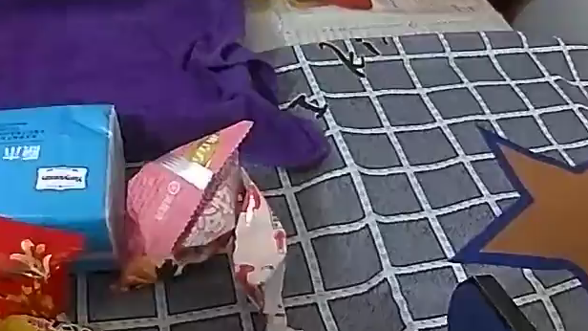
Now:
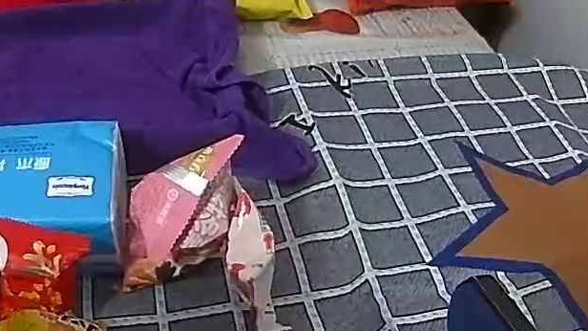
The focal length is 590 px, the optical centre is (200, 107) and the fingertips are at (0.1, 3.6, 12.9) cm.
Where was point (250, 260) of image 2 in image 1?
[259, 262]
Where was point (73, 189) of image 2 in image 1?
[64, 182]
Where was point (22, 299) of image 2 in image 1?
[10, 303]
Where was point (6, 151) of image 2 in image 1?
out of view
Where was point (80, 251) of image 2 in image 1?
[73, 250]
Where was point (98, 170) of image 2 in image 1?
[92, 160]
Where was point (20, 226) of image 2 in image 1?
[7, 223]
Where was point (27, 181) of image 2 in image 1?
[15, 172]
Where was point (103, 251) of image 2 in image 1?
[98, 249]
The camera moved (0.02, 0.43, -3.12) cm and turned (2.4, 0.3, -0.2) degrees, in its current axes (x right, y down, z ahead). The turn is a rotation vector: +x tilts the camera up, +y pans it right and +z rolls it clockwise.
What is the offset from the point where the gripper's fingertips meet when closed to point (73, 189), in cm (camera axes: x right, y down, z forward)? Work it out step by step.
Same point in image 1: (64, 182)
Lens distortion: small
With the camera's turn undone = (64, 182) rotated by (-2.4, -0.3, 0.2) degrees = (60, 207)
Disparity in y = 207 - 189 = 18 px
Pixels from centre = 207 - 107 = 100 px
Depth = (focal length * move down - pixels from centre * move ahead) / disparity = (590 * 0.43 - 100 * (-3.12)) / 18 = (253.7 - (-312)) / 18 = 565.7 / 18 = 31.4 cm
Right of the camera ≈ -6.9 cm
Down from the camera ≈ 4.5 cm
Offset = (right, down, depth) - fingertips = (-6.9, 4.5, 31.4) - (0.1, 3.6, 12.9) = (-7.0, 0.9, 18.5) cm
Would the fingertips close on that exact spot? no
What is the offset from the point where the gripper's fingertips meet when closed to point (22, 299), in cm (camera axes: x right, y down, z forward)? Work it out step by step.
Same point in image 1: (10, 303)
Lens distortion: noticeable, but triangulation still works here
With the camera's turn undone = (10, 303) rotated by (-2.4, -0.3, 0.2) degrees = (3, 331)
Disparity in y = 331 - 299 = 32 px
Pixels from centre = 331 - 107 = 224 px
Depth = (focal length * move down - pixels from centre * move ahead) / disparity = (590 * 0.43 - 224 * (-3.12)) / 32 = (253.7 - (-698.88)) / 32 = 952.58 / 32 = 29.8 cm
Right of the camera ≈ -9.6 cm
Down from the camera ≈ 10.4 cm
Offset = (right, down, depth) - fingertips = (-9.6, 10.4, 29.8) - (0.1, 3.6, 12.9) = (-9.7, 6.8, 16.9) cm
Would the fingertips close on that exact spot? no
